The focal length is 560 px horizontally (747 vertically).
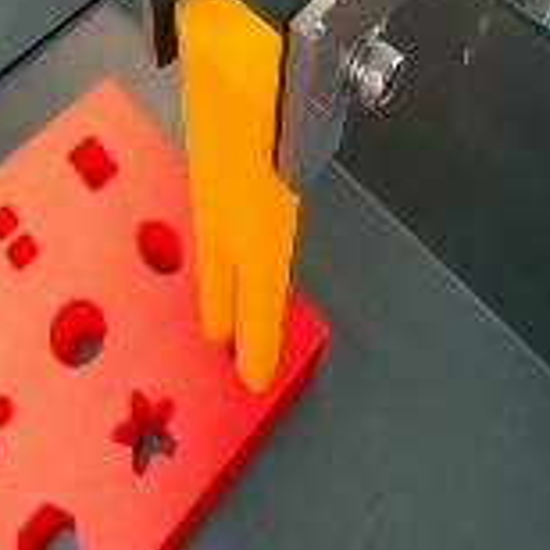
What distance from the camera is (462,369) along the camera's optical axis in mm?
421

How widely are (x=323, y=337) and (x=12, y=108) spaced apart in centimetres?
31.0

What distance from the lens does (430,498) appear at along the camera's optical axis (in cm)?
38.5

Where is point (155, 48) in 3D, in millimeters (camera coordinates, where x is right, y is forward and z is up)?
(-33, 147, 47)

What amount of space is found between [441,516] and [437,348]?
8.8cm

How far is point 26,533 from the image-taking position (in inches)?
12.10

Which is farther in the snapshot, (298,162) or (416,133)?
(416,133)

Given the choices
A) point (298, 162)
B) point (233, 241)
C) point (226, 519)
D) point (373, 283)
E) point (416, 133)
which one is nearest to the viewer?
point (298, 162)

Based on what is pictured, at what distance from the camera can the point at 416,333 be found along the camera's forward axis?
0.427 meters

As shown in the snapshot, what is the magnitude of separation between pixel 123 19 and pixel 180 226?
0.726 ft

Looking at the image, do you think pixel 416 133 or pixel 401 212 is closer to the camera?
pixel 416 133

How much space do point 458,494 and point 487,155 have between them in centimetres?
16.7

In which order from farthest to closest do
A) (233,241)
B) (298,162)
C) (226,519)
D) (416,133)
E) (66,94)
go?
(66,94), (416,133), (226,519), (233,241), (298,162)

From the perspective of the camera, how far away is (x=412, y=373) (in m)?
0.416

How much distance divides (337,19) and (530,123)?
28.4 centimetres

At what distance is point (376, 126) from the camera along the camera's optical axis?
431 mm

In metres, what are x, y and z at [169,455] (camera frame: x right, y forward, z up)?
(-0.066, 0.351, -0.084)

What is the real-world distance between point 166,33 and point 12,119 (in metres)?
0.373

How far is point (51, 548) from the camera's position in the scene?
13.27 inches

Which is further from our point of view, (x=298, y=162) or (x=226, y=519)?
(x=226, y=519)

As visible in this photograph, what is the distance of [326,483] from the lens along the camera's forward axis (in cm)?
38.0

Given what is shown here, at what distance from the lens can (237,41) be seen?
13.9 cm

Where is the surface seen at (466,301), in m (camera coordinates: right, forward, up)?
(0.143, 0.442, -0.014)
